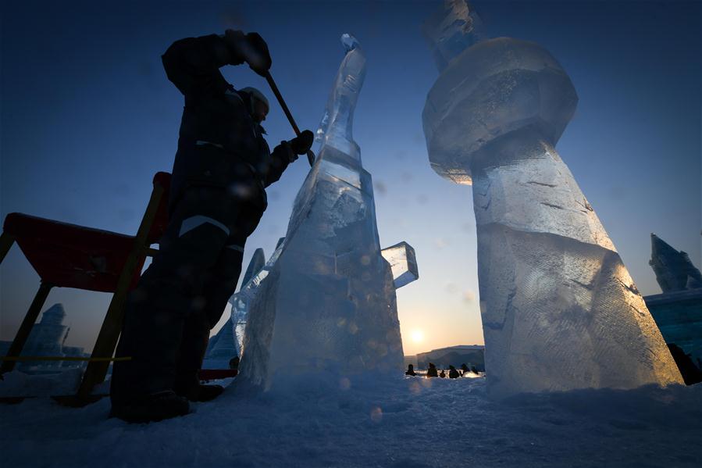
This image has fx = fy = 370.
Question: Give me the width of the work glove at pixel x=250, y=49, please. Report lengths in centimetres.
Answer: 14.0

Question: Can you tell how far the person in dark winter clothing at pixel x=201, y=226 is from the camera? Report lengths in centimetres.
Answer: 147.8

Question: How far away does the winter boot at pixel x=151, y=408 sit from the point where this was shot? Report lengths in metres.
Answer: 1.197

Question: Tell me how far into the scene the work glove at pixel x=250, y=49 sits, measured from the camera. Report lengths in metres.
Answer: 1.784

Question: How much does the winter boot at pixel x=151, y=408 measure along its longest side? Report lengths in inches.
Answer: 10.2

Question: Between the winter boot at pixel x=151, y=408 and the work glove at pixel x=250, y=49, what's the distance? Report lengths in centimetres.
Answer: 158.9

